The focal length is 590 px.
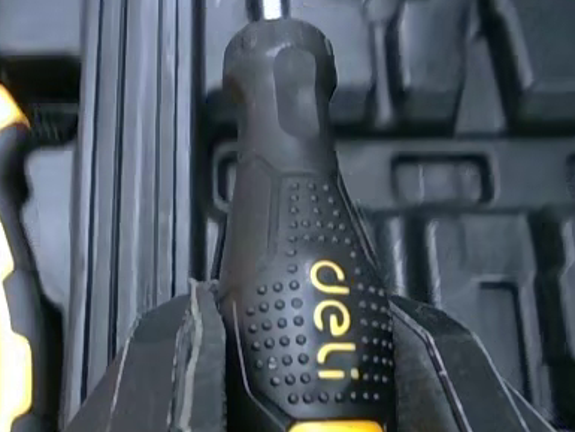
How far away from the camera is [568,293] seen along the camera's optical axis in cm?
12.8

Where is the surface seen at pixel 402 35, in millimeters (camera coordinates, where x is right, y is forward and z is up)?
(27, 147, 43)

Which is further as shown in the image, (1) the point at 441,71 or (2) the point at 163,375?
(1) the point at 441,71

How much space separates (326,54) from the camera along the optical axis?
4.39 inches

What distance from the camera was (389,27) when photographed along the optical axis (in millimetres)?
149

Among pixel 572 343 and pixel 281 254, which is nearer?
pixel 281 254

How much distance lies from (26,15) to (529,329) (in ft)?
0.434

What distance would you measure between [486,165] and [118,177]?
8.5cm

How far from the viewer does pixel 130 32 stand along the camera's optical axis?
12.8 centimetres

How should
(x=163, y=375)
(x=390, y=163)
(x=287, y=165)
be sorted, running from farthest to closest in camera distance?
(x=390, y=163) > (x=287, y=165) > (x=163, y=375)

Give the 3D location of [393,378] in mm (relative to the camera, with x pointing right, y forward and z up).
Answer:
(14, 78, -22)

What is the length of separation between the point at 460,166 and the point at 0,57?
109mm

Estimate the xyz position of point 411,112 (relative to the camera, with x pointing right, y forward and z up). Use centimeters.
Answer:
(2.9, 14.4, 2.4)

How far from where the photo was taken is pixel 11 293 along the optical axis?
0.350ft

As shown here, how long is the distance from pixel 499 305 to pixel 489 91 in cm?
5.4

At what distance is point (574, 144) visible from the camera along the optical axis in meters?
0.147

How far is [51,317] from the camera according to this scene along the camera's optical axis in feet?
0.360

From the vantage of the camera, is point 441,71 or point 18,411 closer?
point 18,411

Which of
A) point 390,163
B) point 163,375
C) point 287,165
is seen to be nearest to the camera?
point 163,375

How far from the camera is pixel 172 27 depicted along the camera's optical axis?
129mm

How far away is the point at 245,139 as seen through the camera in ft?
0.332

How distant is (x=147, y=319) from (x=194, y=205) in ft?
0.138

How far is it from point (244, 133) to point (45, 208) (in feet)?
0.151
